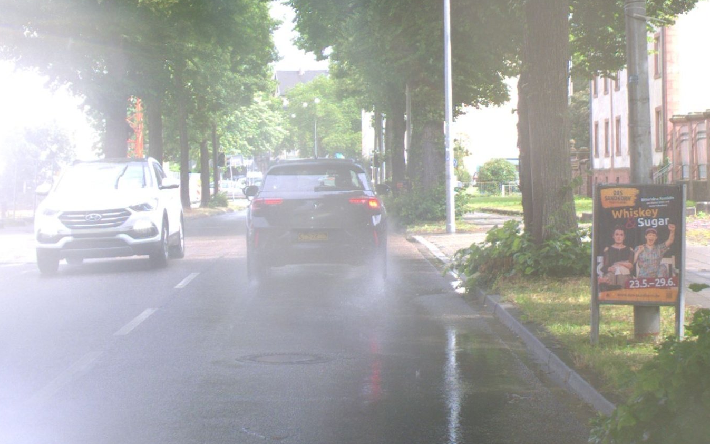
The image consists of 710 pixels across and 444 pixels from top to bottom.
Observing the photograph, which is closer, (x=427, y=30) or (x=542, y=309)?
(x=542, y=309)

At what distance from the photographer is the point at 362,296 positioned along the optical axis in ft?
71.1

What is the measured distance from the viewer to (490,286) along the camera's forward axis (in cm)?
1931

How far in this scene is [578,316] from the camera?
15.6 m

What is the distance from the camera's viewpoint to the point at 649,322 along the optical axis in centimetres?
1340

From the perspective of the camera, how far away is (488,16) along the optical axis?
142ft

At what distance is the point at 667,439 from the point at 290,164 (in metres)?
13.9

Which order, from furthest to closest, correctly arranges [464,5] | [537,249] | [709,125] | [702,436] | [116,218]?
[709,125] > [464,5] > [116,218] > [537,249] > [702,436]

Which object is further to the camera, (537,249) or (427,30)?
(427,30)

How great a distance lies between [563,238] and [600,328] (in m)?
4.74

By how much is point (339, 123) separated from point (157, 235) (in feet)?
18.9

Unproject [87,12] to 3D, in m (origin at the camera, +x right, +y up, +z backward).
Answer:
(-6.98, 5.41, -47.05)

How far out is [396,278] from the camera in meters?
21.6

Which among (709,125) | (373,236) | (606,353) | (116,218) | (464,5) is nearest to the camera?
(606,353)

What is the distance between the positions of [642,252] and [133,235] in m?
14.2

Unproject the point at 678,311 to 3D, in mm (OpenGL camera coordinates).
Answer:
(2845, -786, -15892)

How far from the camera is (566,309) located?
1623 centimetres

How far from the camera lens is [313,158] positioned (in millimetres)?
21673

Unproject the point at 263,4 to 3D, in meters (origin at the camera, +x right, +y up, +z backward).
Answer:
(-3.18, 7.55, -63.02)

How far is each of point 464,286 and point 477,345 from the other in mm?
1789

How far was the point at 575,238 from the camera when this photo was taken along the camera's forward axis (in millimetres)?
19276

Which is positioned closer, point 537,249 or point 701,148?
point 537,249

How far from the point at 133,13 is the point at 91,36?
2522 mm
